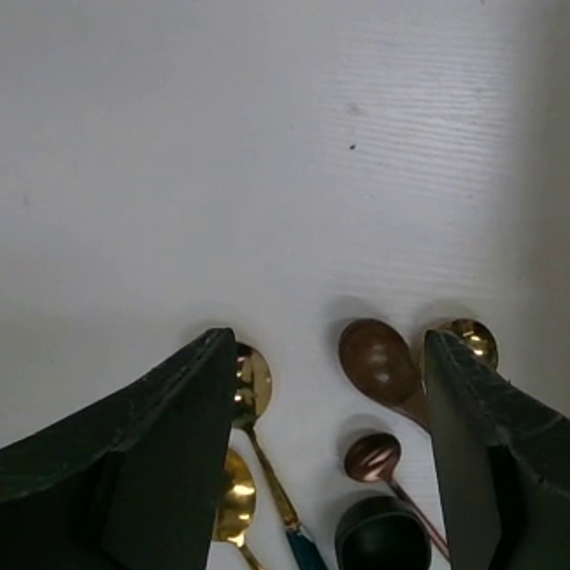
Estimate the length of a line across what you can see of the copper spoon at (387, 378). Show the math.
Physical size ≈ 2.7 cm
Opposite edges: (370, 396), (411, 356)
Size in pixels = sqrt((411 - 370)^2 + (396 - 356)^2) = 57 px
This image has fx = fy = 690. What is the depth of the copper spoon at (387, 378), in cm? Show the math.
Depth = focal length * physical size / size in pixels = 690 * 2.7 / 57 = 32.7 cm
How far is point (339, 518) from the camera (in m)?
0.343
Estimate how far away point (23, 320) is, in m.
0.311
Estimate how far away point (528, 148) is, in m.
0.336
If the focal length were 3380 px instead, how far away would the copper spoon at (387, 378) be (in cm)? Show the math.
Depth = focal length * physical size / size in pixels = 3380 * 2.7 / 57 = 160.1 cm
